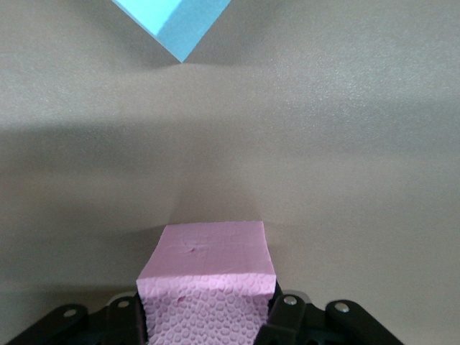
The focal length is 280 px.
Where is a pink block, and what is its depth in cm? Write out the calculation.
Pixel: (206, 280)
Edge pixels: (136, 283), (274, 283)
Size in the image = 274 - 136 = 138 px
Actual size: about 5.7 cm
Distance = focal length * actual size / size in the image = 280 * 5.7 / 138 = 11.6 cm
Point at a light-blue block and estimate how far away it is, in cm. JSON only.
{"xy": [177, 23], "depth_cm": 10.7}
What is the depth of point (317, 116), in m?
0.160
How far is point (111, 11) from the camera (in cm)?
14.7
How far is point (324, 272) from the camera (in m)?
0.181
